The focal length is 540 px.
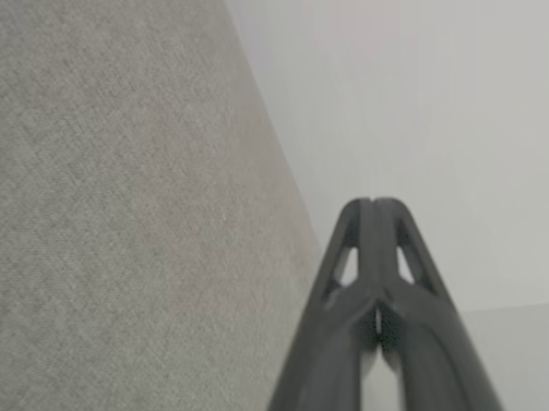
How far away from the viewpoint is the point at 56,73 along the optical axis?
0.217 metres

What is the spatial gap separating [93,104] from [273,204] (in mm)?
196

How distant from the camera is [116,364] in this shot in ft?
0.758

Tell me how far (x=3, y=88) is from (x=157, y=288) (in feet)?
0.354

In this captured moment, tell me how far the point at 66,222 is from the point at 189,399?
0.359 ft

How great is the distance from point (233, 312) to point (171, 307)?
60 mm

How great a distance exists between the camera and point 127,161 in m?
0.250

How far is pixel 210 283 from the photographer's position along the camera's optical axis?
303 millimetres

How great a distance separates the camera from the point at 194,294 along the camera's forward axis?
11.32 inches

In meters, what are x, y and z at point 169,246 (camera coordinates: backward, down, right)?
(-0.272, 0.019, -0.049)

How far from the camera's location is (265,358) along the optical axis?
35.3cm

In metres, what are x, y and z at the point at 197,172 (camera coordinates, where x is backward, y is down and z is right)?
(-0.306, -0.019, -0.043)

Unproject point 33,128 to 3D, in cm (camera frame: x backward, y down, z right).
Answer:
(-20.5, -2.8, -8.5)

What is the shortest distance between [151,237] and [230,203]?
0.087m

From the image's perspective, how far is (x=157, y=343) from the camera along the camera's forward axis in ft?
0.838

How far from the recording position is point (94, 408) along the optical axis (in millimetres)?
220

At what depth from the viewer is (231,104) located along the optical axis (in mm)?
365

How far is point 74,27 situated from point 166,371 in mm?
154
